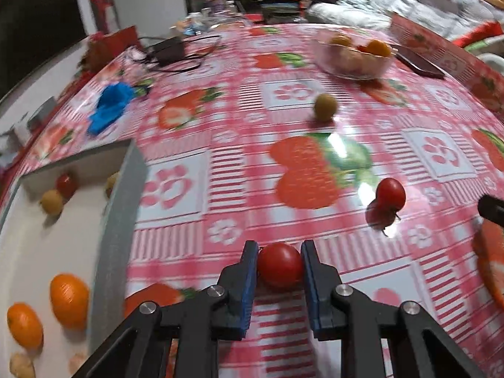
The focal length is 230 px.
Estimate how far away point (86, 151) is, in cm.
14.9
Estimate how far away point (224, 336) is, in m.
0.07
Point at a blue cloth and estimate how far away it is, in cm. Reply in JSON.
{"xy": [111, 108], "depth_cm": 24.6}
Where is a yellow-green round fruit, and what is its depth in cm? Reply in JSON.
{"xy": [325, 107], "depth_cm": 19.5}
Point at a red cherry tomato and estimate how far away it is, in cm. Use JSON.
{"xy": [280, 264], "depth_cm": 10.7}
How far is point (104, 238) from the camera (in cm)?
10.1
